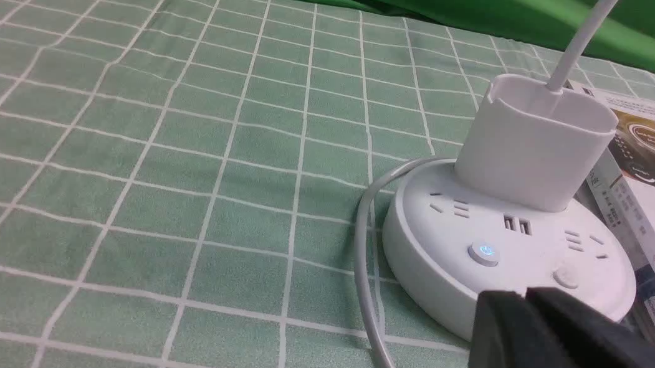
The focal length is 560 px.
**Question:** does the spot at <566, 278> exceed 0.1m in distance from the camera
True or false?
**Answer:** True

**Question:** What's the distance from my viewpoint to the spot at <483, 253> (metres)?
**Answer:** About 0.287m

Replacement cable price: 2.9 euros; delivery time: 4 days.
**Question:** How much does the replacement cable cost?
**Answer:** The replacement cable costs 2.9 euros.

**Question:** I want to know how far point <158, 124> is from the spot at <566, 278>. Measure in metres.
**Answer:** About 0.265m

**Question:** Identify whichever of point <433, 86> and point <152, 97> lies farther from the camera.
**Answer:** Point <433, 86>

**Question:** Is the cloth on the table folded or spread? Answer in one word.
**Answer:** Spread

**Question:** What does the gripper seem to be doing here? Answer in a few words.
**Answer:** Reaching toward a white device

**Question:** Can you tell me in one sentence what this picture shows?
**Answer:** A dark gripper is near a rounded white device with slots, buttons and a cable, sitting on a green cloth with a pale grid pattern.

